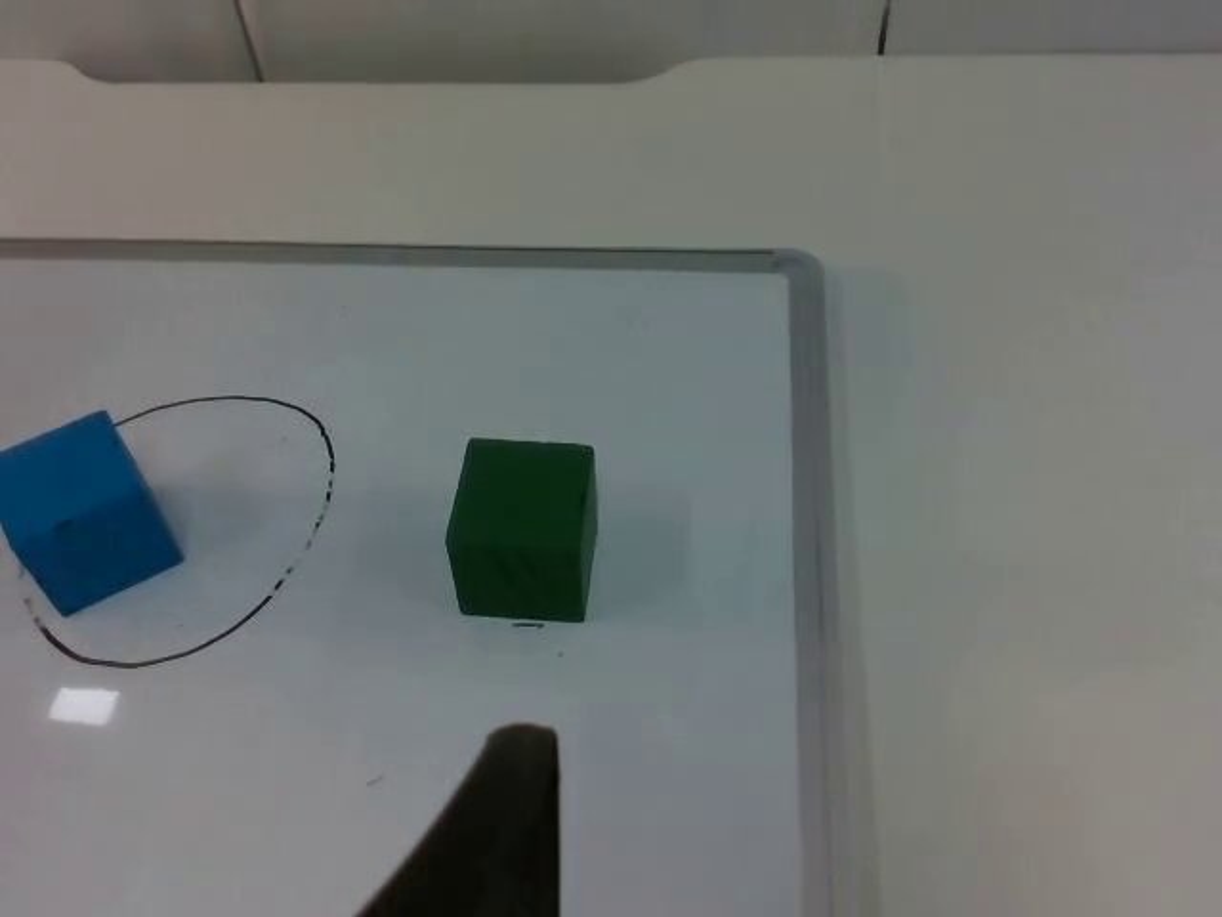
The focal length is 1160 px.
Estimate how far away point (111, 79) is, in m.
0.77
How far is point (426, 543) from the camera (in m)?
0.47
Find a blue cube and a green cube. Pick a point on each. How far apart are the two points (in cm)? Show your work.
Blue cube: at (83, 520), depth: about 43.0 cm
Green cube: at (524, 516), depth: about 41.5 cm
Gap across the image: about 16.2 cm
Depth gap = 43.0 - 41.5 = 1.5 cm
Straight-line distance = sqrt(gap across the image^2 + depth gap^2) = sqrt(16.2^2 + 1.5^2) = 16.3 cm
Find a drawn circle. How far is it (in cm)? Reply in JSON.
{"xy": [226, 533], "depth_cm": 48.3}
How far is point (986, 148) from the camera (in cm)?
63.7
